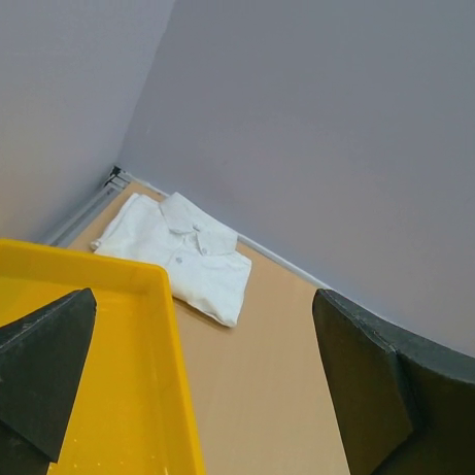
The distance separating the tray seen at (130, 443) from the fingertips is 392 millimetres.
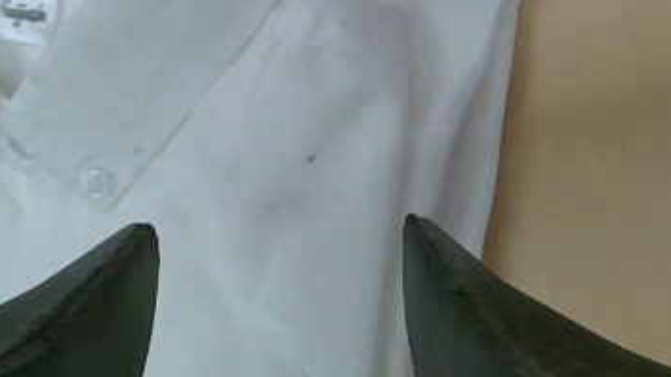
The distance separating the button seen at (96, 179) from the fingertips is 129 millimetres.
